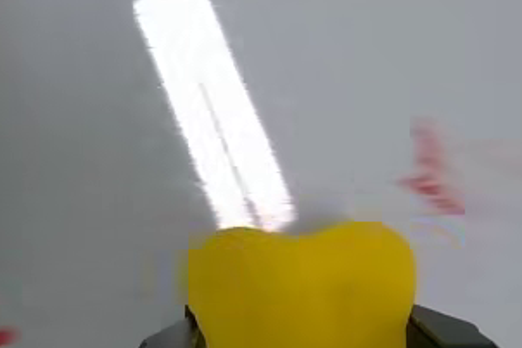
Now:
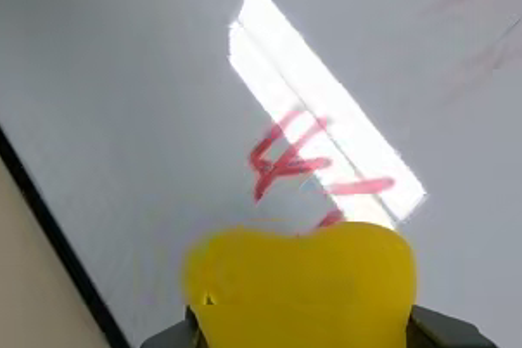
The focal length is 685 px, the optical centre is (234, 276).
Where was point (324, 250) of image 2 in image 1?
moved
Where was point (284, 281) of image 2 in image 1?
moved
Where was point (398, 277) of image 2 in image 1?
moved
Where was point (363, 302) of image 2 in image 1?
moved
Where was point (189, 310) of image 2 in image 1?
on the gripper
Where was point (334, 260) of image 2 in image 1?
moved
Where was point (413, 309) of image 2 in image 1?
on the gripper
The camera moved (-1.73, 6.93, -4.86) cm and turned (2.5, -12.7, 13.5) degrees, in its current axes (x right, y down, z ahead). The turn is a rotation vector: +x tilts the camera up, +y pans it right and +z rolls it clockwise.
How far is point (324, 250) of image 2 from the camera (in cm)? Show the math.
Match in image 1: it moved, so can't triangulate
Estimated depth ≈ 9.9 cm
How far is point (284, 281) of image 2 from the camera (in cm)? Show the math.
Match in image 1: it moved, so can't triangulate
Estimated depth ≈ 9.7 cm
